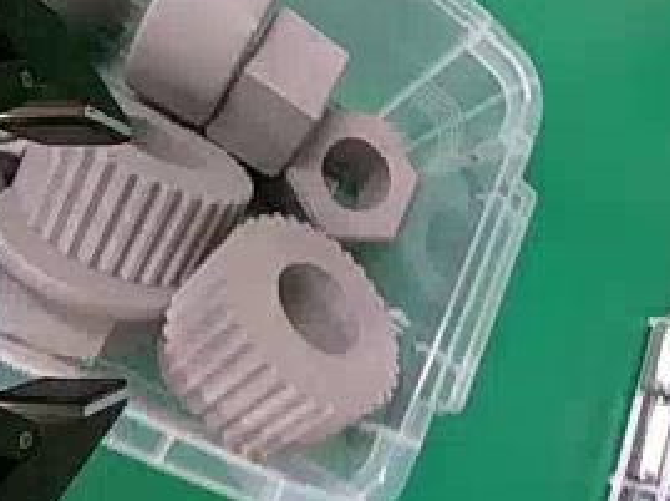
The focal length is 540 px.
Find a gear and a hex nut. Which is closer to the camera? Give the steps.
Gear: at (277, 350), depth ≈ 22.1 cm
Hex nut: at (272, 108), depth ≈ 29.4 cm
Depths: 22.1 < 29.4
Closer: gear
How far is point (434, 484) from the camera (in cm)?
41.0
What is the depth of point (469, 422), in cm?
43.3
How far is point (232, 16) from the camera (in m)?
0.271
